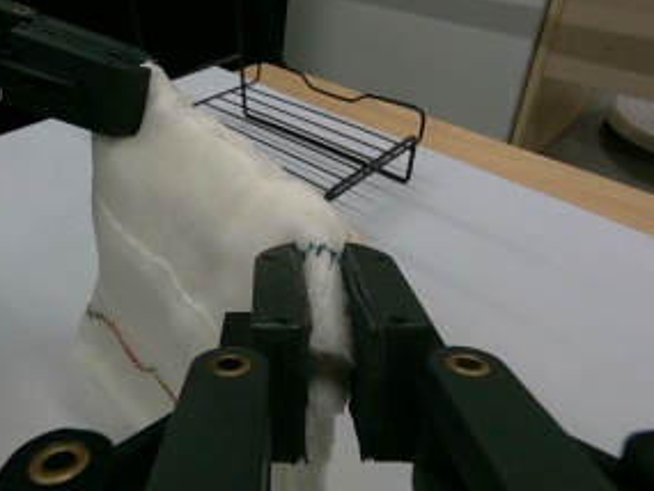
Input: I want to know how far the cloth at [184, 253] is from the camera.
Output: 14 cm
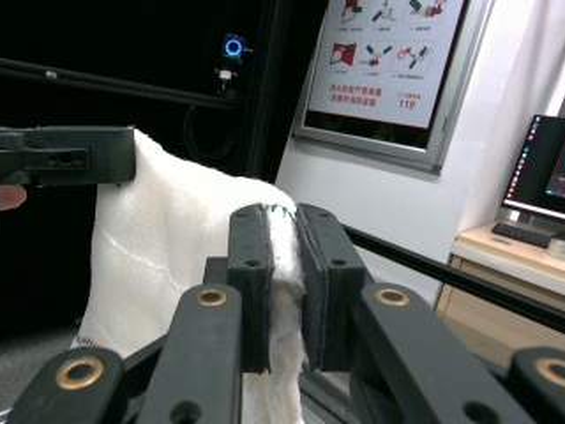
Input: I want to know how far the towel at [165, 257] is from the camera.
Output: 15 cm
